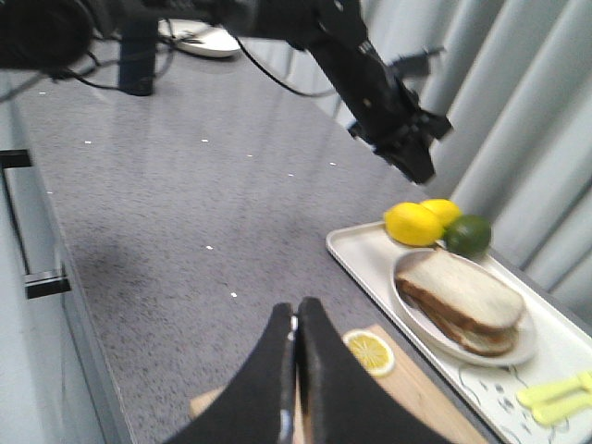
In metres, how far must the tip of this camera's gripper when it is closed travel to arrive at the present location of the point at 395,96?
0.392

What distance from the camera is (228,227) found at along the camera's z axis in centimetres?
64.1

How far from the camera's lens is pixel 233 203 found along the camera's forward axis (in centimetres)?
69.1

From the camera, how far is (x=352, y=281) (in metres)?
0.612

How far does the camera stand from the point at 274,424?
0.211 feet

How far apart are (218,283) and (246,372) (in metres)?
0.473

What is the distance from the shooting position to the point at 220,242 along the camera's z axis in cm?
60.8

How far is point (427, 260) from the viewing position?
0.616m

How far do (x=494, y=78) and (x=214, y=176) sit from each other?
509 millimetres

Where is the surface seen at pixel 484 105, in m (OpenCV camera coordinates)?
(0.342, -0.189, 0.821)

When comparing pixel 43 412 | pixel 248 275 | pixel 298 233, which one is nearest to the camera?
pixel 248 275

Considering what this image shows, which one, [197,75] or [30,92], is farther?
[197,75]

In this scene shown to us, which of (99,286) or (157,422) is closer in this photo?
(157,422)

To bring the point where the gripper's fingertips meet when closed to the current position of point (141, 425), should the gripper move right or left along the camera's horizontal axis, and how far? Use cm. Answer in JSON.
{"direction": "left", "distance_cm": 12.9}

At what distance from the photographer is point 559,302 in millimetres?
717

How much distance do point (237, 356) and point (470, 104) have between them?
2.049 ft

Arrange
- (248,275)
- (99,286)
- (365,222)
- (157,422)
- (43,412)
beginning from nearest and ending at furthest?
(157,422) < (99,286) < (248,275) < (365,222) < (43,412)

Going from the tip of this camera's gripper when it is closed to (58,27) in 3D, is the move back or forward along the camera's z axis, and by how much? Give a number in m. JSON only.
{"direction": "forward", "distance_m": 0.202}

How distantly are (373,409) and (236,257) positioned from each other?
0.532 meters

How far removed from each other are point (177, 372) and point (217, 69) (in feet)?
2.950

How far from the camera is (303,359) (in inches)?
3.44

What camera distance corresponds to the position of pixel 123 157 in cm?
71.2

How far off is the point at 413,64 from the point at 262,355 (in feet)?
1.482

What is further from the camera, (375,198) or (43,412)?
(43,412)

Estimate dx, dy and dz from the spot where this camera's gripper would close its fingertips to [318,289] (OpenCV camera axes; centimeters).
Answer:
(3.0, 6.8, 46.6)

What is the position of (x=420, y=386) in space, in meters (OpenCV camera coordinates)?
(0.131, 0.180, 0.472)

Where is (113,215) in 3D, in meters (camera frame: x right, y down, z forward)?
(-0.234, 0.005, 0.596)
